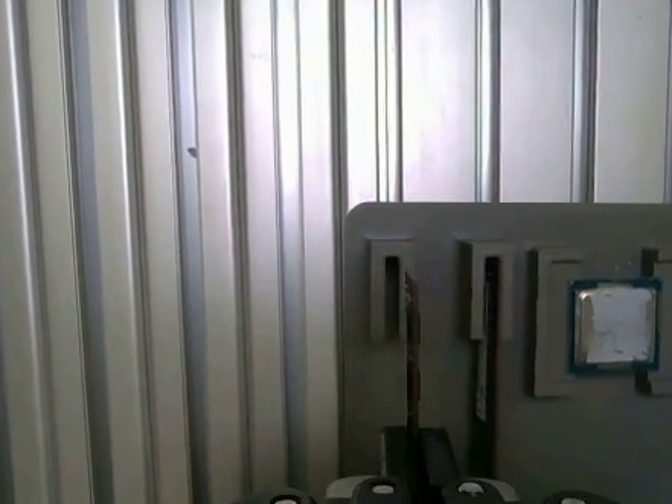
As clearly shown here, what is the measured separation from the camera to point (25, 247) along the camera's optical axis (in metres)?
0.239

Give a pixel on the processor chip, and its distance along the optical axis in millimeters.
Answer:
(616, 326), 219 millimeters

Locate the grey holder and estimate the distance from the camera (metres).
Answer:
(613, 443), 0.232 metres

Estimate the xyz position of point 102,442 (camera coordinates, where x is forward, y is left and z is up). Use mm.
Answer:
(244, 94, -77)

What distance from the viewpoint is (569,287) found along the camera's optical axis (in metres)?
0.222

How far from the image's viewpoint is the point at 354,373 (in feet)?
0.750

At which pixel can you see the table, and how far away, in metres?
(112, 215), 0.238 metres

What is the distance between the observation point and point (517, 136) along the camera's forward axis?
23.5cm

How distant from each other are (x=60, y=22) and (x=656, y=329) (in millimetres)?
253

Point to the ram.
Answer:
[410, 352]

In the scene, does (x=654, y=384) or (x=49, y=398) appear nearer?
(x=654, y=384)

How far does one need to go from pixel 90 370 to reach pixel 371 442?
0.115 m

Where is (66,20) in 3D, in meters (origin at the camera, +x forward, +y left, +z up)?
(0.235, 0.101, 0.087)

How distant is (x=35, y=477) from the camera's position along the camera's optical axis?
0.802 ft

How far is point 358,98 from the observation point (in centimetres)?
23.5

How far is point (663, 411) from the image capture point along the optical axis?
23.2 cm

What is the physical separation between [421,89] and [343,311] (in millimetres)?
91

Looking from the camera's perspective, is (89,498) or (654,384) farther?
(89,498)

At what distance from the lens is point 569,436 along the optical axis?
9.14 inches
